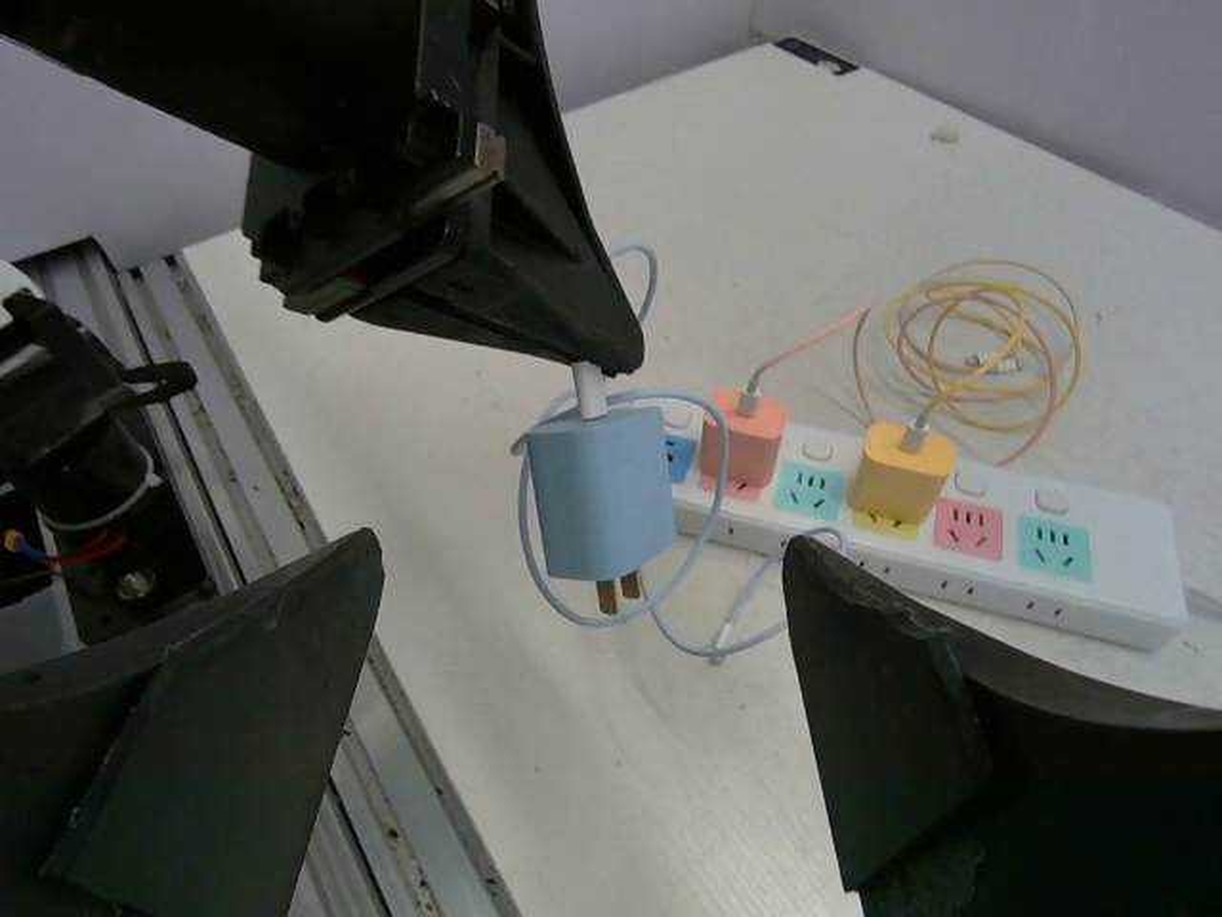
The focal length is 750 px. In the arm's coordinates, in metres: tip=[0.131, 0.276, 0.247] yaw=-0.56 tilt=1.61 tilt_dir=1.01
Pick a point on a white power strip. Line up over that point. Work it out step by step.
White power strip: pixel (1051, 553)
Going straight down, the gripper lands at: (621, 859)
Gap right in the image ~ 0.220 m
Gap up in the image ~ 0.133 m
Image right, in the arm's axes = (cos(yaw), sin(yaw)) = (cos(-0.56), sin(-0.56)) = (0.847, -0.531)
Image up, in the arm's axes = (-sin(yaw), cos(yaw)) = (0.531, 0.847)
Move = gap right * image right + gap up * image up = 0.220 * (0.847, -0.531) + 0.133 * (0.531, 0.847) = (0.257, -0.004) m
Goal = tip + move = (0.131, 0.276) + (0.257, -0.004) = (0.388, 0.272) m
Distance to move = sqrt(0.257**2 + (-0.004)**2) = 0.257 m
Lined up before the move (within 0.02 m)? 0.257 >= 0.02, so no
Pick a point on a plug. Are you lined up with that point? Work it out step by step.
Plug: pixel (905, 467)
Going straight down, the gripper lands at: (621, 859)
Gap right in the image ~ 0.141 m
Gap up in the image ~ 0.157 m
Image right, in the arm's axes = (cos(yaw), sin(yaw)) = (cos(-0.56), sin(-0.56)) = (0.847, -0.531)
Image up, in the arm's axes = (-sin(yaw), cos(yaw)) = (0.531, 0.847)
Move = gap right * image right + gap up * image up = 0.141 * (0.847, -0.531) + 0.157 * (0.531, 0.847) = (0.203, 0.058) m
Goal = tip + move = (0.131, 0.276) + (0.203, 0.058) = (0.334, 0.334) m
Distance to move = sqrt(0.203**2 + 0.058**2) = 0.211 m
Lined up (within 0.02 m)? 0.211 >= 0.02, so no
